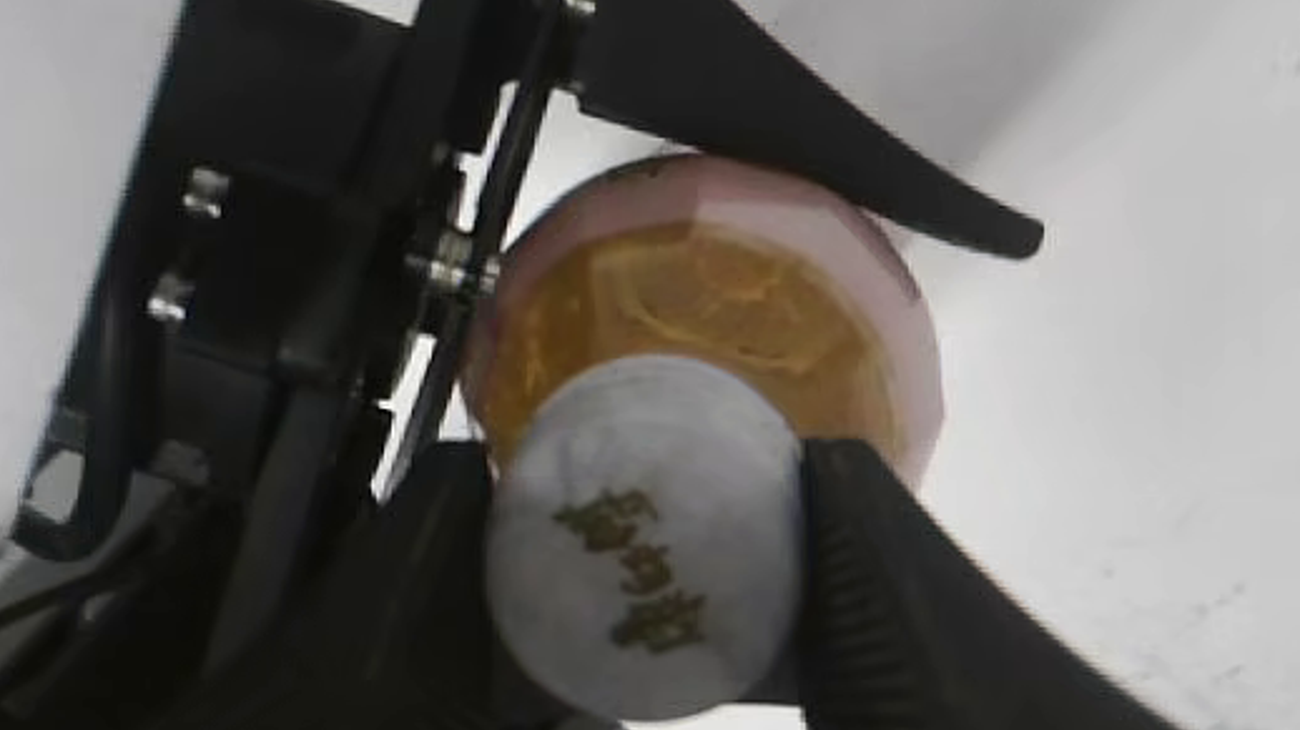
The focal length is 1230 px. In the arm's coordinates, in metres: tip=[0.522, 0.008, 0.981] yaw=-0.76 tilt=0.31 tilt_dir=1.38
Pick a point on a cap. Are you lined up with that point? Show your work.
Cap: at (646, 535)
Spot straight below the gripper: (651, 531)
Error right in the image: about 0.002 m
Error up in the image: about 0.006 m
Image right, in the arm's axes = (cos(yaw), sin(yaw)) = (cos(-0.76), sin(-0.76)) = (0.725, -0.689)
Image up, in the arm's axes = (-sin(yaw), cos(yaw)) = (0.689, 0.725)
Move = error right * image right + error up * image up = 0.002 * (0.725, -0.689) + 0.006 * (0.689, 0.725) = (0.006, 0.003) m
Target = tip + move = (0.522, 0.008) + (0.006, 0.003) = (0.528, 0.011) m
Length of the move = sqrt(0.006^2 + 0.003^2) = 0.007 m
Lined up (within 0.02 m)? 0.007 < 0.02, so yes
